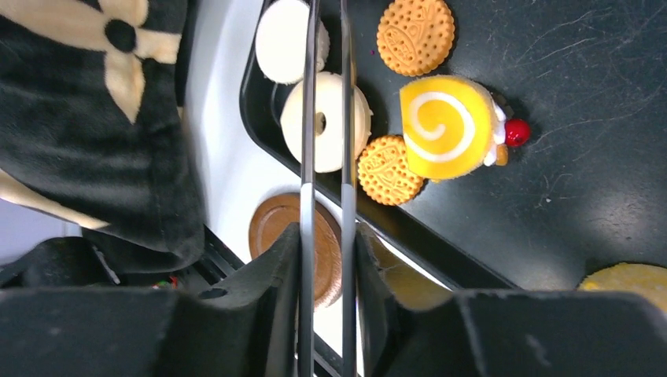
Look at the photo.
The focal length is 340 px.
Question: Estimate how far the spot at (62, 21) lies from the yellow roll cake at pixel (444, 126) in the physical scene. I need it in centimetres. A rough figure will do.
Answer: roughly 27 cm

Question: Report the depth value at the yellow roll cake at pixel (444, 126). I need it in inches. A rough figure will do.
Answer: Around 7 in.

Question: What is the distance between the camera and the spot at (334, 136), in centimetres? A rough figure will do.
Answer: Estimated at 23 cm.

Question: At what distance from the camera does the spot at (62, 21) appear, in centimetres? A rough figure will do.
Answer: The spot at (62, 21) sits about 24 cm away.

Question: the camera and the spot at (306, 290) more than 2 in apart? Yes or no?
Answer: Yes.

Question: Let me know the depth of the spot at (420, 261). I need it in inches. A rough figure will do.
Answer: 9 in, roughly.

